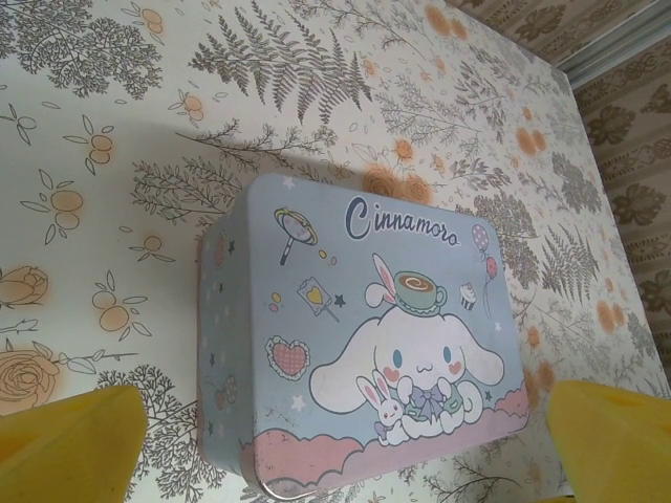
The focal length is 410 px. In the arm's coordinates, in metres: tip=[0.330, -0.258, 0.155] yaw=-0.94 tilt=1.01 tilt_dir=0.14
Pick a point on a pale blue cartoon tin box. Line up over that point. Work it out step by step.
Pale blue cartoon tin box: at (360, 351)
Going straight down, the gripper lands at: (176, 411)
Offset right in the image ≈ 0.053 m
Offset up in the image ≈ 0.023 m
Image right, in the arm's axes = (cos(yaw), sin(yaw)) = (cos(-0.94), sin(-0.94)) = (0.590, -0.808)
Image up, in the arm's axes = (-sin(yaw), cos(yaw)) = (0.808, 0.590)
Move = offset right · image right + offset up · image up = 0.053 · (0.590, -0.808) + 0.023 · (0.808, 0.590) = (0.050, -0.029) m
Target = tip + move = (0.330, -0.258) + (0.050, -0.029) = (0.380, -0.287) m
Length of the move = √(0.050² + (-0.029)²) = 0.058 m
Lined up to begin with (within 0.02 m)? 0.058 ≥ 0.02, so no
